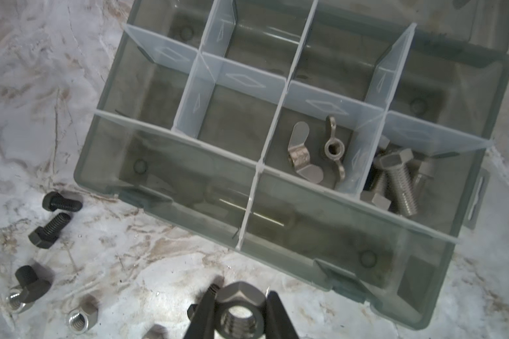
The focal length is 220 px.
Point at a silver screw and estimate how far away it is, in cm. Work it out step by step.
Position in the image: (390, 162)
Edges: (393, 151), (397, 208)
Size in the image = √((397 − 393)² + (208 − 151)²) = 57 px
Physical size ≈ 4.5 cm
Depth = focal length × physical size ÷ size in the image = 220 × 4.5 ÷ 57 = 17.4 cm
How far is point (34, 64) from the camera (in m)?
0.252
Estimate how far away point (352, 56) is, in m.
0.210
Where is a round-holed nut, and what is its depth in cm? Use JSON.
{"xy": [82, 316], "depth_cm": 22.9}
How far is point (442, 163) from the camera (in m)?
0.185
